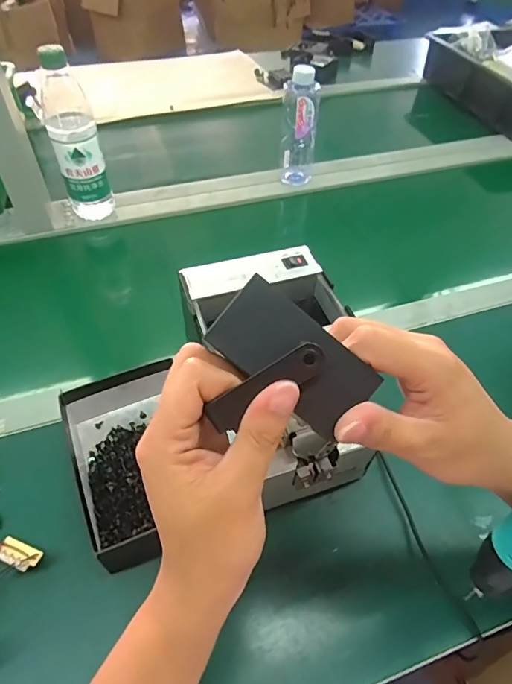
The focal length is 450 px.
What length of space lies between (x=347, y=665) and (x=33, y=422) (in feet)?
1.19

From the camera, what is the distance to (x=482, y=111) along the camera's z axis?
3.285 feet

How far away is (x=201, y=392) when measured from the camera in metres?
0.20

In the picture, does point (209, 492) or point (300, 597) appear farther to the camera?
point (300, 597)

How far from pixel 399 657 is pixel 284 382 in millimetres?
288

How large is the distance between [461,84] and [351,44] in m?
0.41

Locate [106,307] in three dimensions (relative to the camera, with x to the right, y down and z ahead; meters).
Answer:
(-0.300, -0.069, 0.891)

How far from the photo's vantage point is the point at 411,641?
0.35 metres

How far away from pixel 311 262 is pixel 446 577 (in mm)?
289

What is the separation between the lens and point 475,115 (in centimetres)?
102.2

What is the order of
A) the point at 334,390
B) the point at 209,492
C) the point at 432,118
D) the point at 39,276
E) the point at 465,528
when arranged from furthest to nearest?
the point at 432,118, the point at 39,276, the point at 465,528, the point at 334,390, the point at 209,492

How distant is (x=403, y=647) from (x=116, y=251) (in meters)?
0.67

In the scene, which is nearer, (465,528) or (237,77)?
(465,528)

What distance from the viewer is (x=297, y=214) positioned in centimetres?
81.8

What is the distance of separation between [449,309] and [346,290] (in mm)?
343

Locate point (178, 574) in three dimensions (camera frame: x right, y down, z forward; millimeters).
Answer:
(-35, 105, 202)

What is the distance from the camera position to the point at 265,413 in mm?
192

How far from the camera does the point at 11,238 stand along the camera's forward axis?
2.221ft

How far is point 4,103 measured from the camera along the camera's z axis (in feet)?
1.78

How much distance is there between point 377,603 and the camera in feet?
1.19

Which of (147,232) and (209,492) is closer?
(209,492)

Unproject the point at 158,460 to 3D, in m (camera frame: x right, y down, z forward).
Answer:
(-0.043, 0.052, 0.197)

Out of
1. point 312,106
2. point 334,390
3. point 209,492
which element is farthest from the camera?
point 312,106
